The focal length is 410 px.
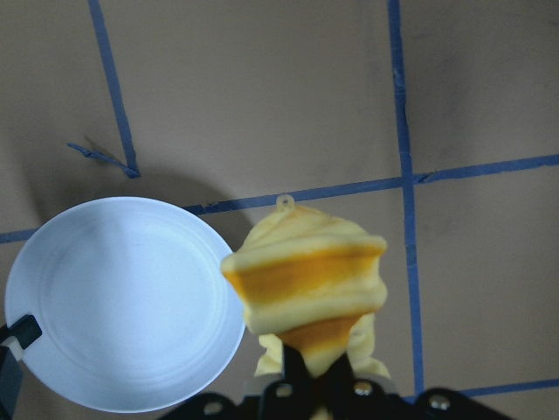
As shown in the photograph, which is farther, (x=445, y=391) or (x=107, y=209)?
(x=107, y=209)

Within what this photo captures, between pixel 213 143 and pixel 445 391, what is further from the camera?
pixel 213 143

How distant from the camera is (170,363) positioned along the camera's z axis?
401 mm

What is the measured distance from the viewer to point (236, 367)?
43.7 cm

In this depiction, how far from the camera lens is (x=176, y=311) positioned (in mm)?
405

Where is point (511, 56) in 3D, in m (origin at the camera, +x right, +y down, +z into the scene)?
(0.195, -0.130, 0.342)

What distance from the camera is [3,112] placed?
361mm

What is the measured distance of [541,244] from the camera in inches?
15.29

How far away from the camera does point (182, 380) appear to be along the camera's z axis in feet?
1.270

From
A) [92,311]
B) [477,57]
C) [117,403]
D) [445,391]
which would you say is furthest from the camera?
[92,311]

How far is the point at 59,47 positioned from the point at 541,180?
44.3cm

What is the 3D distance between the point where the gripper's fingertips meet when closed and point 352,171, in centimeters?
23.7

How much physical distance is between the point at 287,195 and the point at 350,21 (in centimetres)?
15.7

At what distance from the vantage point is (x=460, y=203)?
0.378 metres

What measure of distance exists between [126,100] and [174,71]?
0.050 metres

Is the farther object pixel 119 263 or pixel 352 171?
pixel 119 263

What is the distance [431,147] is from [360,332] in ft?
0.880

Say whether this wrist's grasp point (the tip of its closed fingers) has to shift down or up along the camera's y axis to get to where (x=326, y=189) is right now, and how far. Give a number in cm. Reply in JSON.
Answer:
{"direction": "up", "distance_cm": 7.7}

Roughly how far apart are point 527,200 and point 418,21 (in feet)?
0.627

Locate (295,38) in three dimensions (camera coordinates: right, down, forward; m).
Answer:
(0.012, -0.144, 0.341)

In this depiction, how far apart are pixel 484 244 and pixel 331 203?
153mm

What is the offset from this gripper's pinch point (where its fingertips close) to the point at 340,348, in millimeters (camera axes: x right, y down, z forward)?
(7, -13, -29)

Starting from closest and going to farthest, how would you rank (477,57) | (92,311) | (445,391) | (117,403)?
(445,391), (477,57), (117,403), (92,311)

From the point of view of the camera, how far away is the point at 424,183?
1.226ft

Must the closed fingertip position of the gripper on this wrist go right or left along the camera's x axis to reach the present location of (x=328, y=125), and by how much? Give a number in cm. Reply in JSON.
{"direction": "right", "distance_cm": 3.0}

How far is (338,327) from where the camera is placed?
13.0 centimetres

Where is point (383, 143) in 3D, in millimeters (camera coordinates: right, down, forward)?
(92, -60, 364)
